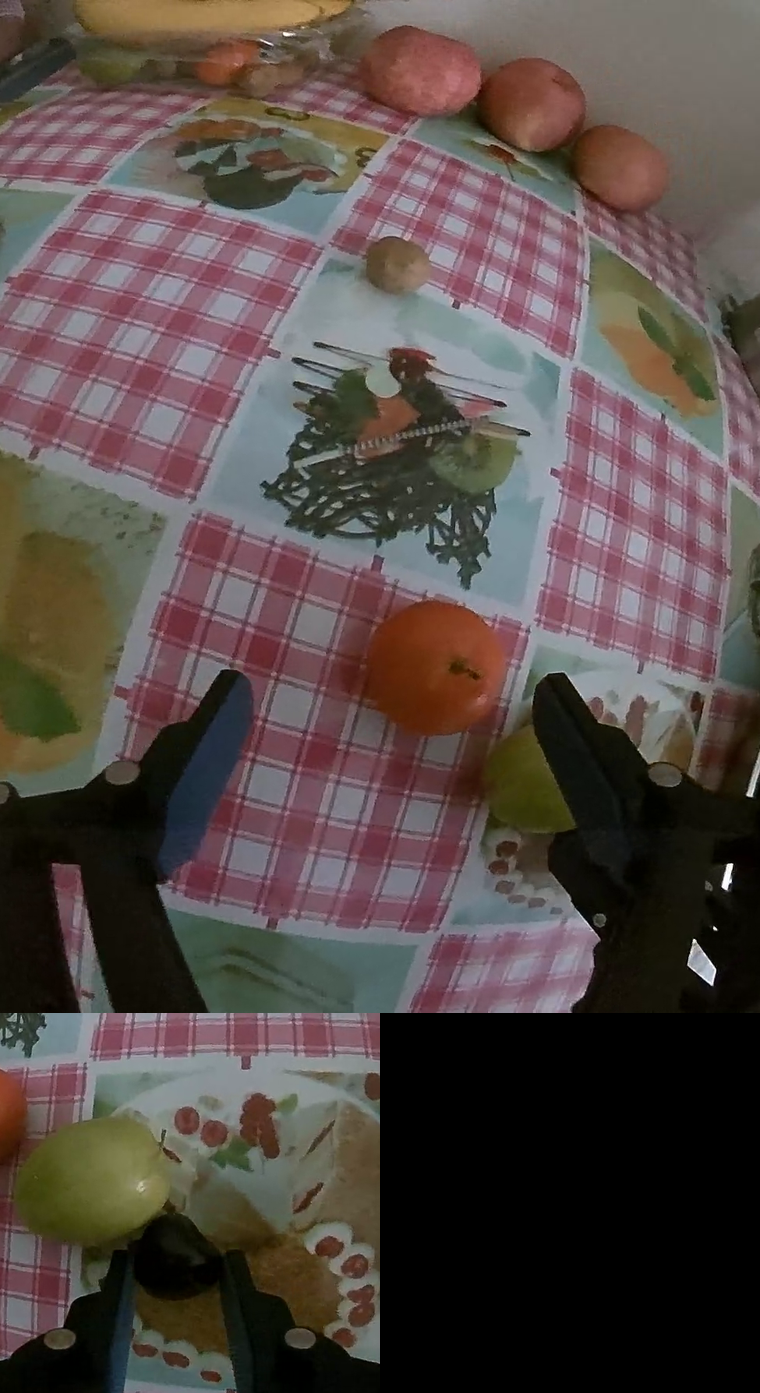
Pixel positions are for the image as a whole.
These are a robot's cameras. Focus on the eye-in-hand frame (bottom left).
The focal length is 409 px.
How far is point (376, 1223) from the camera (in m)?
0.128
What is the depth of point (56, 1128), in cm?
15.8
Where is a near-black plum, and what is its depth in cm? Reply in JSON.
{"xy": [175, 1258], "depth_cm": 11.8}
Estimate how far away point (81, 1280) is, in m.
0.145
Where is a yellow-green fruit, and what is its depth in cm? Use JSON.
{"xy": [92, 1180], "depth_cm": 11.2}
